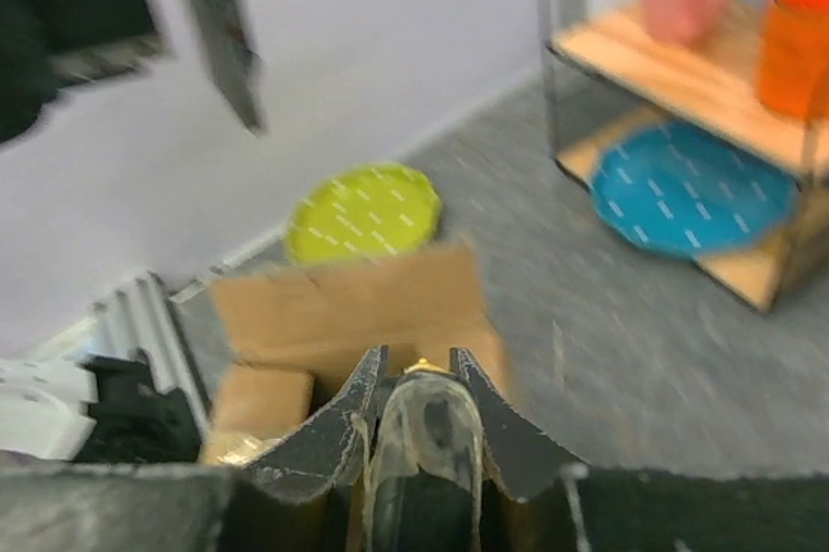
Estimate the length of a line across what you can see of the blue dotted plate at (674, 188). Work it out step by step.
Real size ≈ 18.6 cm
Edges: (603, 154), (763, 234)
Size in pixels = √((763 - 603)² + (234 - 154)²) = 179 px
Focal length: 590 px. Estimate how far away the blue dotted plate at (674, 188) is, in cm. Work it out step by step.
Depth = focal length × real size / size in pixels = 590 × 18.6 / 179 = 61.3 cm
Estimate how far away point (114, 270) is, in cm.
75.5
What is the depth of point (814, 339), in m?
0.498
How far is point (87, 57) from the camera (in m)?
0.239
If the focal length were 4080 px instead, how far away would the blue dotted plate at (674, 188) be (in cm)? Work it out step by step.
Depth = focal length × real size / size in pixels = 4080 × 18.6 / 179 = 424.0 cm
